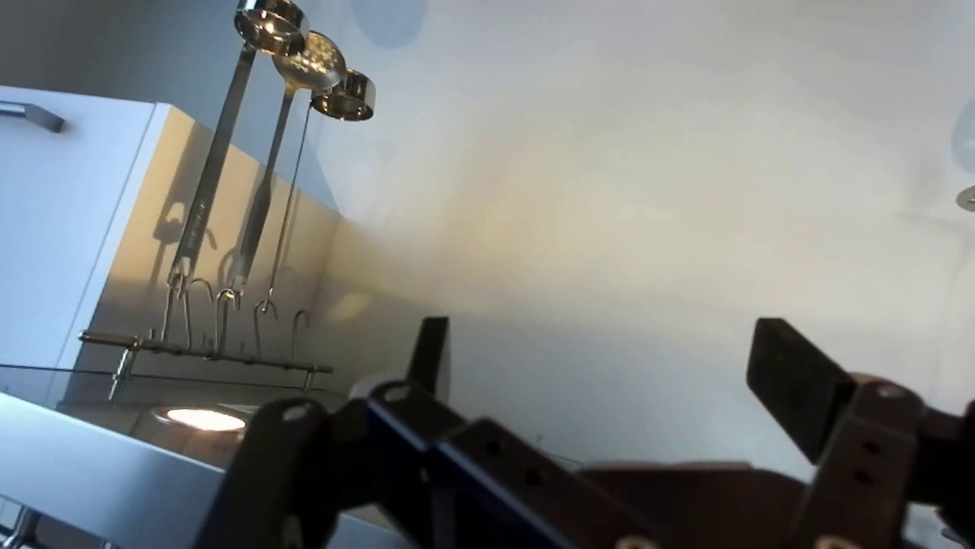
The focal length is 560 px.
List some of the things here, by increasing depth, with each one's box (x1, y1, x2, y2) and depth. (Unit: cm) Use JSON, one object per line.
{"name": "round light", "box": [165, 409, 245, 432], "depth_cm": 36.3}
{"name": "white cabinet", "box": [0, 87, 339, 383], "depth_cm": 54.4}
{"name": "metal hook", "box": [210, 288, 241, 360], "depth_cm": 56.7}
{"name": "metal ladle", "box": [229, 31, 347, 292], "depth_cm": 61.0}
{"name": "metal ladle", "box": [312, 69, 376, 121], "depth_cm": 66.7}

